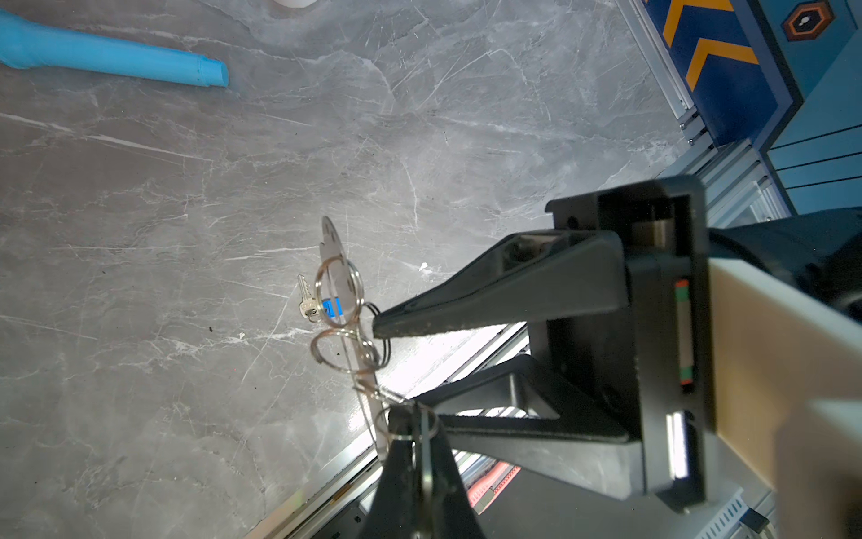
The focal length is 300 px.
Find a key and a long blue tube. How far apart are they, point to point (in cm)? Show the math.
Key: pixel (306, 306), depth: about 39.7 cm
Long blue tube: pixel (82, 51), depth: about 32.1 cm
Offset in the image plane: about 33.7 cm
Depth offset = 39.7 - 32.1 = 7.6 cm
Total distance = sqrt(offset in the image plane^2 + depth offset^2) = sqrt(33.7^2 + 7.6^2) = 34.5 cm
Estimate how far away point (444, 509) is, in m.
0.06
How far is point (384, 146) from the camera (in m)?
0.41
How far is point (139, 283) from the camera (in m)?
0.36
